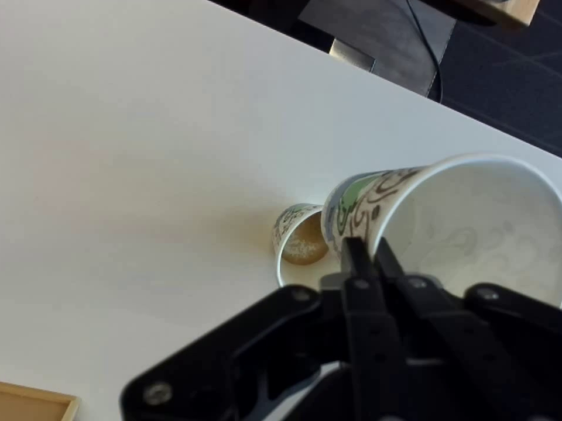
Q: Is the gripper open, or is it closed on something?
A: The gripper is closed on the rim of a patterned cup.
Q: What's the range from the camera to the spot at pixel x=462, y=24 in metres? Roughly is fine.
A: 1.33
Q: Answer this for the image: the spot at pixel x=525, y=214 closer to the camera than the standing cup @ x=284, y=230? True or false?
A: true
Q: Tell me the distance from the viewpoint to the spot at pixel x=116, y=392. [metres] Roughly is fine.
A: 0.41
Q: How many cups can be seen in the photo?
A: Two cups
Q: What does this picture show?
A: A black robotic gripper holds a white patterned paper cup above a white table, with another similar cup just beyond it.
